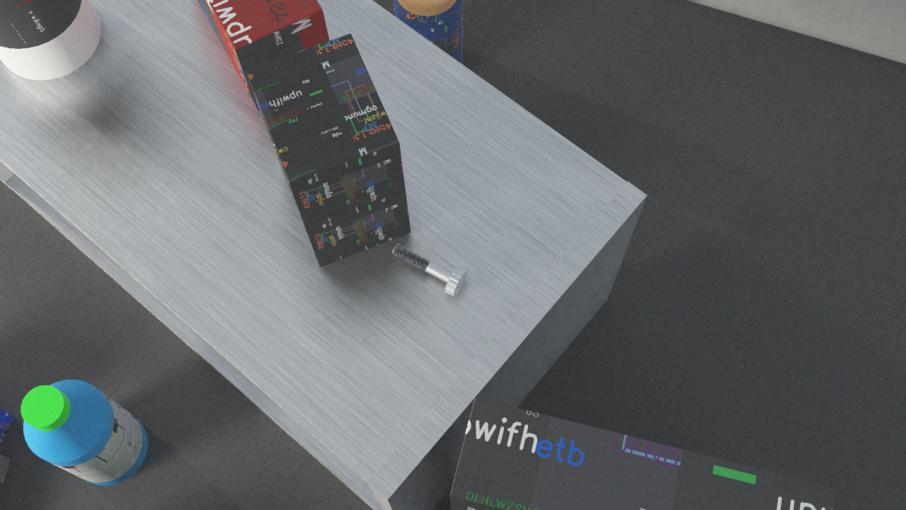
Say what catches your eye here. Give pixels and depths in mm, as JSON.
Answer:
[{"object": "bottle", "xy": [83, 432], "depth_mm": 727}, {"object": "bolt", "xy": [434, 269], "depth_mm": 654}]

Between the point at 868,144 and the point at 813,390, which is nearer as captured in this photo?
the point at 813,390

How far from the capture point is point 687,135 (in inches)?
37.06

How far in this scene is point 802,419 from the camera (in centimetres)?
83.9

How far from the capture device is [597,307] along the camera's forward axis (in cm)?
86.3

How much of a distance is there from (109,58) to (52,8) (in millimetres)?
67

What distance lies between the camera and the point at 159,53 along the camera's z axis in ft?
2.411

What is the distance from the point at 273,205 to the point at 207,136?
2.90 inches

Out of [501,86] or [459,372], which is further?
[501,86]

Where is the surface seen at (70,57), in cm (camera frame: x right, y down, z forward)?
(-27.3, -14.1, 71.8)

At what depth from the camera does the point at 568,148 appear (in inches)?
27.60

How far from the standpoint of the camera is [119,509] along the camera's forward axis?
32.21 inches

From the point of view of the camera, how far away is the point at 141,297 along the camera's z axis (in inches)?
34.26

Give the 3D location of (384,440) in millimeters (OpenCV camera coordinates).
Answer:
(-42, 115, 626)

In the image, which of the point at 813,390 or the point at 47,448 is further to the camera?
the point at 813,390

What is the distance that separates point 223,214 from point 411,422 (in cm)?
19.4

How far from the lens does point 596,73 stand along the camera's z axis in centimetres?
96.8

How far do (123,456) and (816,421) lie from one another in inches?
22.20
